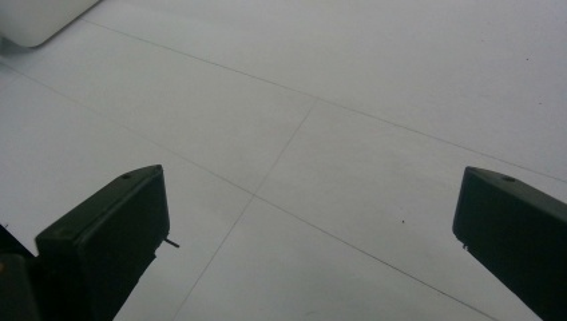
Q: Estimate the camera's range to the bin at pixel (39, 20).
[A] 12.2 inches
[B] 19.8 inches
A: A
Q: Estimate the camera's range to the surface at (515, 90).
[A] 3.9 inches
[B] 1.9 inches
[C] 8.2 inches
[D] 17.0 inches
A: C
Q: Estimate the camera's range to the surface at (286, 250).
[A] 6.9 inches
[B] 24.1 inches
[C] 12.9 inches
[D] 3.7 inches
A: A
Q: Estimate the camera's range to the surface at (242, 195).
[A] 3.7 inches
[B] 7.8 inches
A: B
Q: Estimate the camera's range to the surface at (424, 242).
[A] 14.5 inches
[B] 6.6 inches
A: B
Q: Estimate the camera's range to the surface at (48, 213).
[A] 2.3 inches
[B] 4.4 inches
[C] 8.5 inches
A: C
